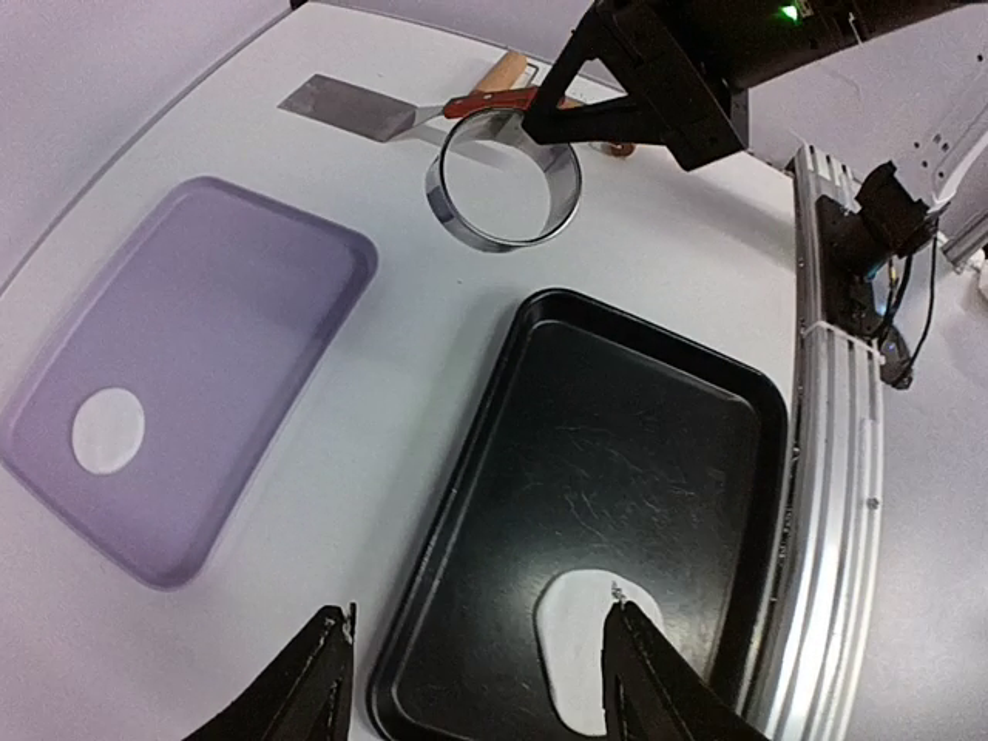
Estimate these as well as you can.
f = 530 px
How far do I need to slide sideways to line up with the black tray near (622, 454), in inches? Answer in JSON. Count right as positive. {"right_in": 4.2}
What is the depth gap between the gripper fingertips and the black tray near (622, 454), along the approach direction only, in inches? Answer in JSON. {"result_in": 9.7}
